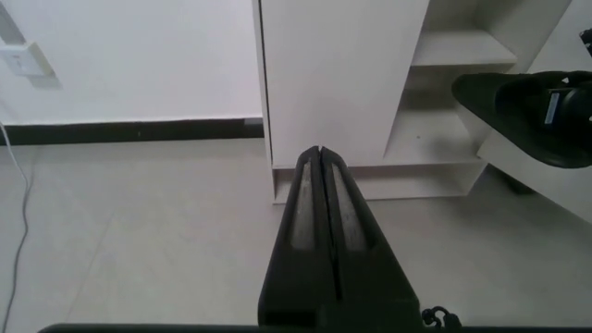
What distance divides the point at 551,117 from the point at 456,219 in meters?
0.40

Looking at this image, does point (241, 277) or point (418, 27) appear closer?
point (418, 27)

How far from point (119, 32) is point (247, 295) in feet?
1.82

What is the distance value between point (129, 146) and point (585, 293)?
1012 millimetres

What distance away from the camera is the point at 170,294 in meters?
0.53

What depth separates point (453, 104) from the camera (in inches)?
26.45

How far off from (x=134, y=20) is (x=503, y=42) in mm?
671

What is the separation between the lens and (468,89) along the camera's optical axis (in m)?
0.36

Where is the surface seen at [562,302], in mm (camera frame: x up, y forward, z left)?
(-238, 535, -483)

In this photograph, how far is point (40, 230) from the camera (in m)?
0.61

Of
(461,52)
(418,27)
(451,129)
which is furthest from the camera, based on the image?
(451,129)

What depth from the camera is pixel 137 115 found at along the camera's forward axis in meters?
0.71

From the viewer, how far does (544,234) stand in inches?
24.34

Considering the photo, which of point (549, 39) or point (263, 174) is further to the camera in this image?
point (263, 174)

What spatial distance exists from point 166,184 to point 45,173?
0.29 metres

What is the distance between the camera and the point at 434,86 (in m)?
0.70

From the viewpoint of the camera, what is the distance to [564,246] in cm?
60.0

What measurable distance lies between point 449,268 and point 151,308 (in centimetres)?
54.7

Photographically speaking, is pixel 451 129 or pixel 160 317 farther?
pixel 451 129

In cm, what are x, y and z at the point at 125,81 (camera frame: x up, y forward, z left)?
(19.2, 65.3, 37.0)

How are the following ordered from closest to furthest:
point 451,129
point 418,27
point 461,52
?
point 418,27 → point 461,52 → point 451,129

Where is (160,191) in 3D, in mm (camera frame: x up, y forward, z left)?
(-47, 671, 300)

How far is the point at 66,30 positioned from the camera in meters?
0.57
